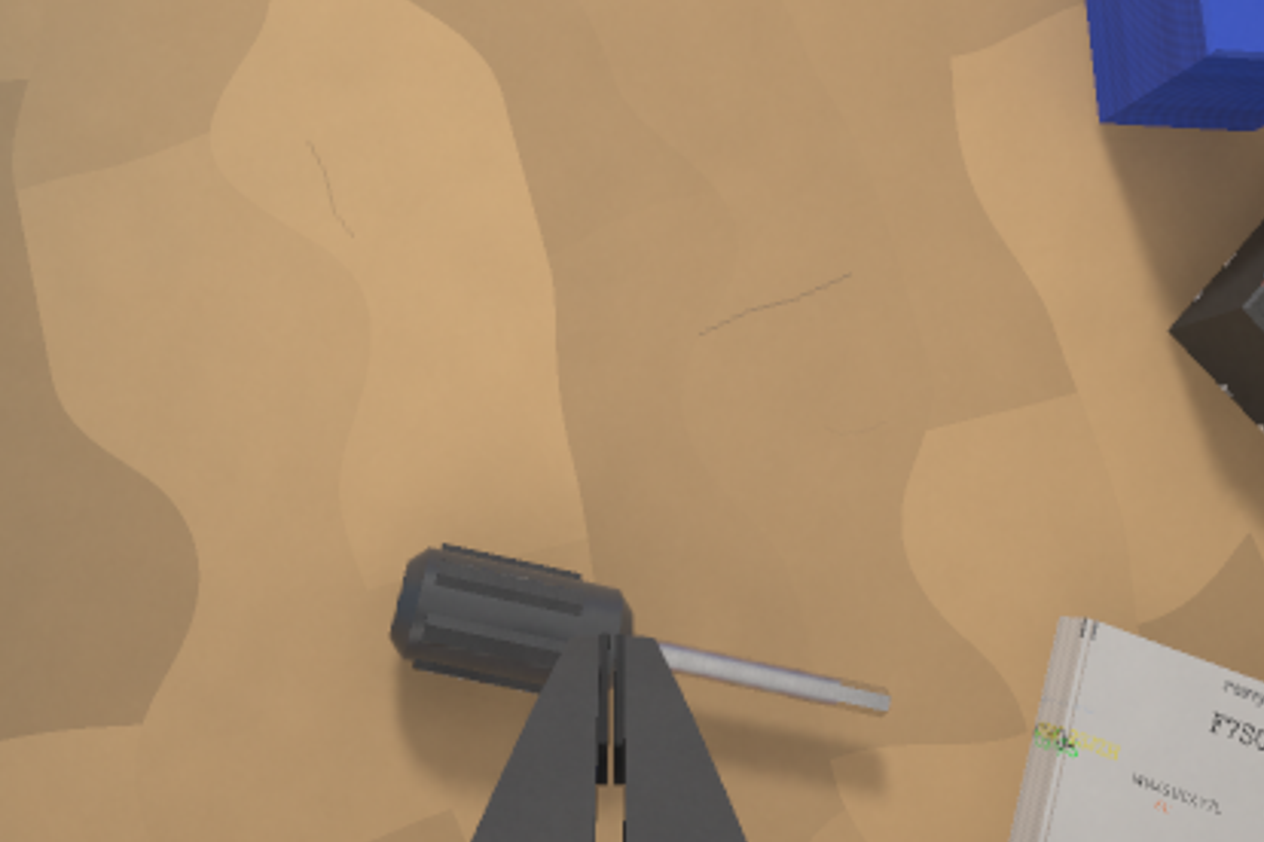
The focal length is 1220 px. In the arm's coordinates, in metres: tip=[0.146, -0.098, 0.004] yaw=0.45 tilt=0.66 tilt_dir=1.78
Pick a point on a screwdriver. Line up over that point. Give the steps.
Screwdriver: pixel (535, 614)
Where the gripper would land if lowered straight down: (573, 639)
Gap right in the picture ≈ -0.006 m
Gap up in the picture ≈ 0.004 m
Picture right, in the arm's axes = (cos(yaw), sin(yaw)) = (cos(0.45), sin(0.45)) = (0.900, 0.435)
Picture up, in the arm's axes = (-sin(yaw), cos(yaw)) = (-0.435, 0.900)
Move = gap right × picture right + gap up × picture up = -0.006 × (0.900, 0.435) + 0.004 × (-0.435, 0.900) = (-0.007, 0.001) m
Goal = tip + move = (0.146, -0.098) + (-0.007, 0.001) = (0.139, -0.097) m
Distance to move = √((-0.007)² + 0.001²) = 0.007 m
Lined up already (within 0.02 m)? 0.007 < 0.02, so yes
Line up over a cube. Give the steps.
Cube: pixel (1228, 4)
Where the gripper would land if lowered straight down: (573, 639)
Gap right in the picture ≈ 0.124 m
Gap up in the picture ≈ 0.120 m
Picture right, in the arm's axes = (cos(yaw), sin(yaw)) = (cos(0.45), sin(0.45)) = (0.900, 0.435)
Picture up, in the arm's axes = (-sin(yaw), cos(yaw)) = (-0.435, 0.900)
Move = gap right × picture right + gap up × picture up = 0.124 × (0.900, 0.435) + 0.120 × (-0.435, 0.900) = (0.059, 0.162) m
Goal = tip + move = (0.146, -0.098) + (0.059, 0.162) = (0.205, 0.064) m
Distance to move = √(0.059² + 0.162²) = 0.172 m
Lined up already (within 0.02 m)? 0.172 ≥ 0.02, so no
